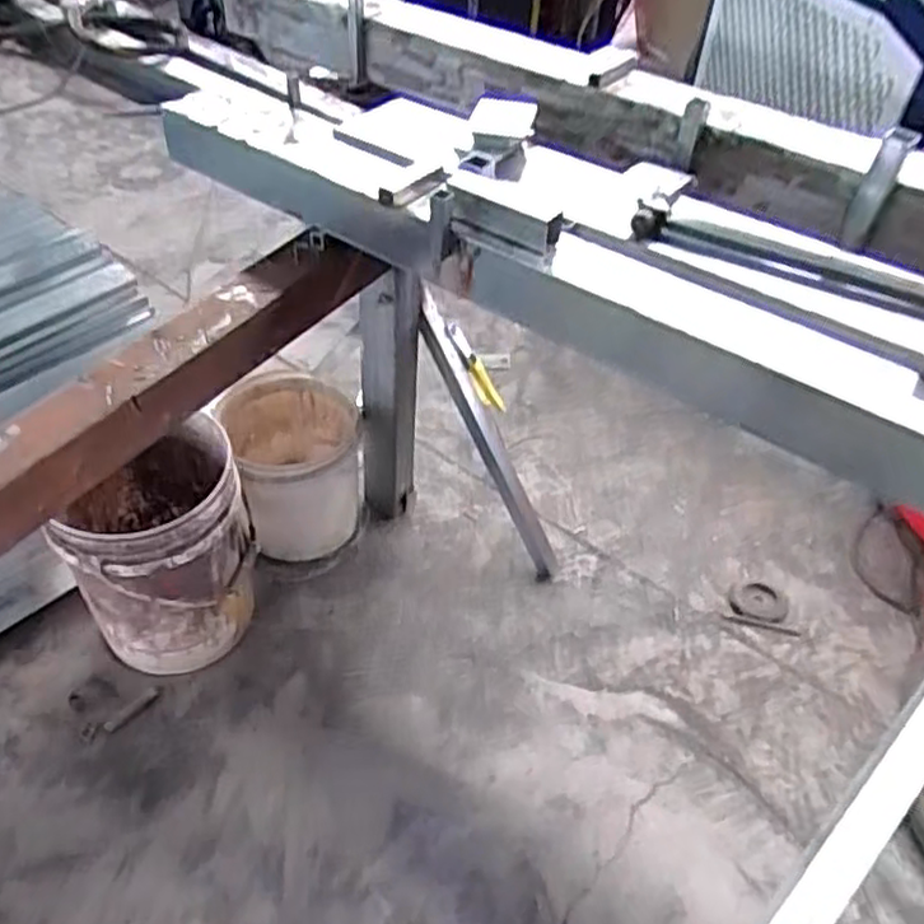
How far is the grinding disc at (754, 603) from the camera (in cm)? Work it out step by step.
Endpoints: (728, 594), (788, 610)
Actual span: about 10.9 cm
Apparent span = sqrt((788 - 728)^2 + (610 - 594)^2) = 62 px
Focal length: about 860 px
Distance from the camera = focal length * actual span / apparent span = 860 * 10.9 / 62 = 151.2 cm
